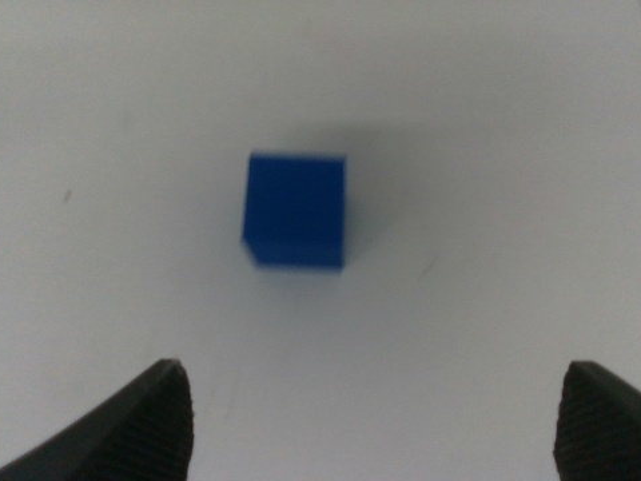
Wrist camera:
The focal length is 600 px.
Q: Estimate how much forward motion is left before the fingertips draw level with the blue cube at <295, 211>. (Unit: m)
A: 0.183 m ahead.
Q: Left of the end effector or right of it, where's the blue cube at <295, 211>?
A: My answer: left.
